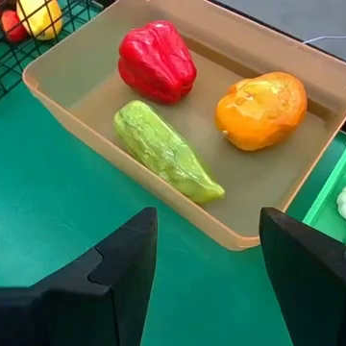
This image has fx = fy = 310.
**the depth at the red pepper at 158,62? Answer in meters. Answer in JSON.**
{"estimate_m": 0.296}

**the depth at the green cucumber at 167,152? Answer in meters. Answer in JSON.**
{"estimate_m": 0.255}

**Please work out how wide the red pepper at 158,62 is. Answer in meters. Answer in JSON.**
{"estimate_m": 0.072}

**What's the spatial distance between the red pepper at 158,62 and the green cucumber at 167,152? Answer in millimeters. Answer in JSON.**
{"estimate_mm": 97}

